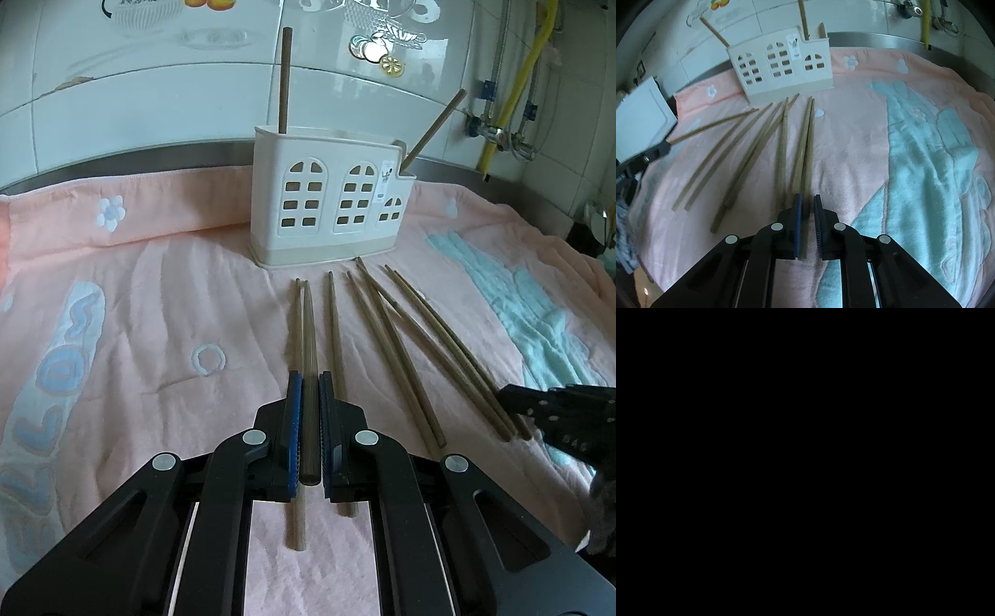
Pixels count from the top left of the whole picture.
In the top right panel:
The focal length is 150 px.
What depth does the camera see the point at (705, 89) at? 36.6 centimeters
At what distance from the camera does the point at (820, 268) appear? 8.7 centimeters
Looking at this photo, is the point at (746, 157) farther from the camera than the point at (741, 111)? no
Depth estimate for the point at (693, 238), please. 11.5 centimeters
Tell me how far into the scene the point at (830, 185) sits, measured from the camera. 13.5 centimeters
